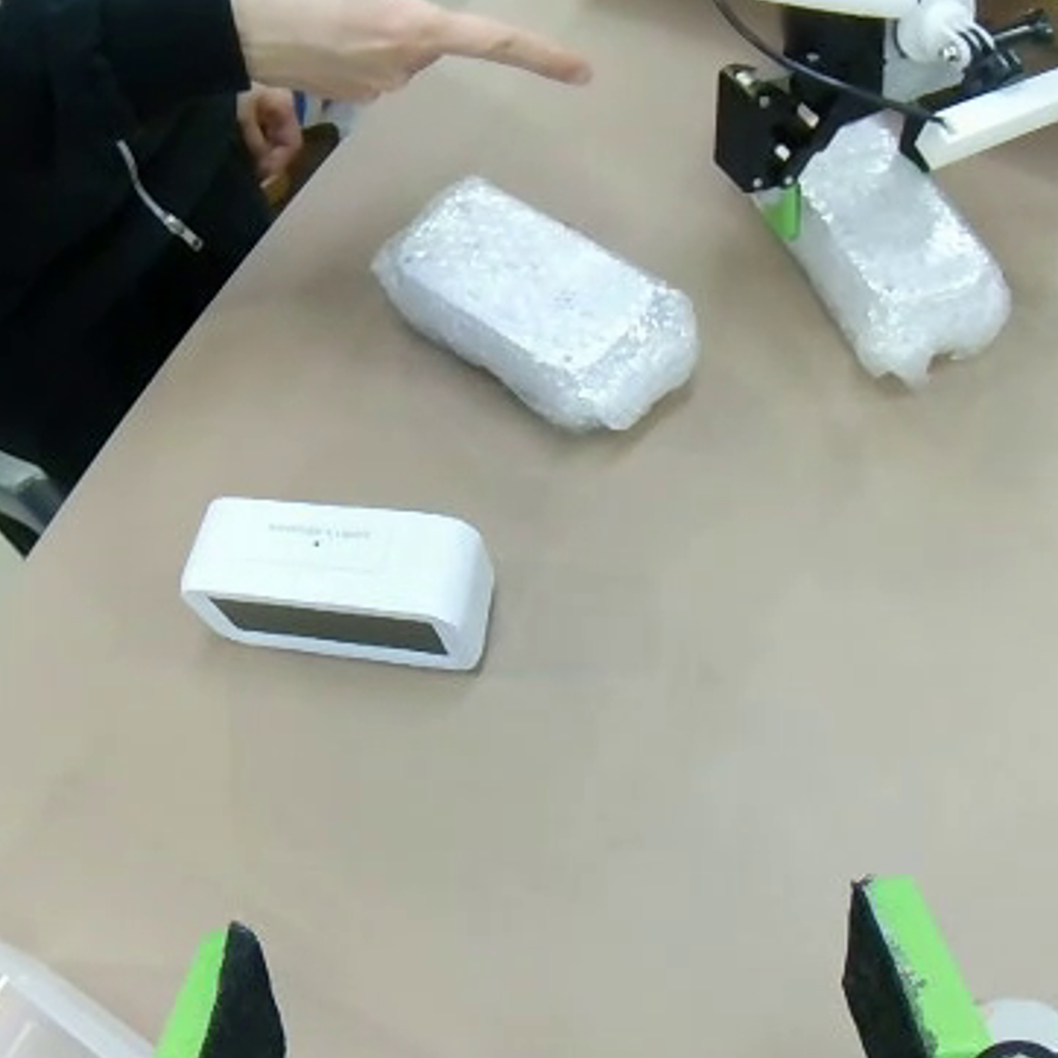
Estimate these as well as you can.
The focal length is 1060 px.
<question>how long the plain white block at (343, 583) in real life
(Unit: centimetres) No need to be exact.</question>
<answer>At its longest, the plain white block at (343, 583) measures roughly 14 centimetres.</answer>
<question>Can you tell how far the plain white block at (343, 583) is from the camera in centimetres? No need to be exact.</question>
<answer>The plain white block at (343, 583) lies at roughly 45 centimetres from the camera.</answer>
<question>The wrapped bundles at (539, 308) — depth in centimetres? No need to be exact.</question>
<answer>The wrapped bundles at (539, 308) lies at roughly 51 centimetres from the camera.</answer>
